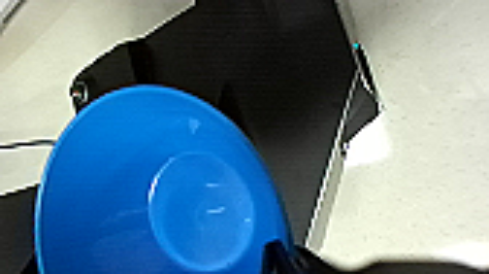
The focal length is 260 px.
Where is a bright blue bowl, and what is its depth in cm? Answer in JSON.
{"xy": [158, 202], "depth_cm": 18.9}
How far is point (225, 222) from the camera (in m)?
0.173
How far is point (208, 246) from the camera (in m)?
0.176
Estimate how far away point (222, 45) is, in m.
0.473
